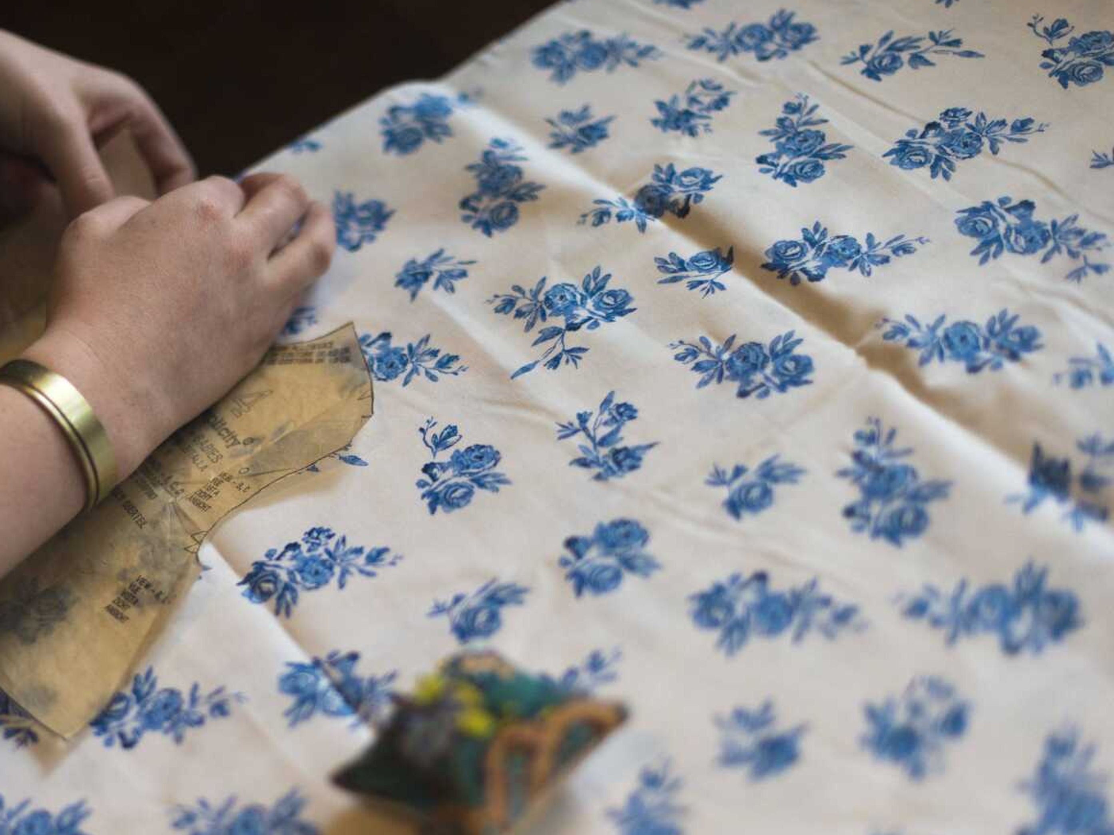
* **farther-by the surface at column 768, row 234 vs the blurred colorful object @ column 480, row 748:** 131 millimeters.
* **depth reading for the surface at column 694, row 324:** 564 millimeters.
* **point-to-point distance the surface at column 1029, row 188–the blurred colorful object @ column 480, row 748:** 309 millimeters.
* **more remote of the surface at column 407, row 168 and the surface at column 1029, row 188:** The surface at column 407, row 168.
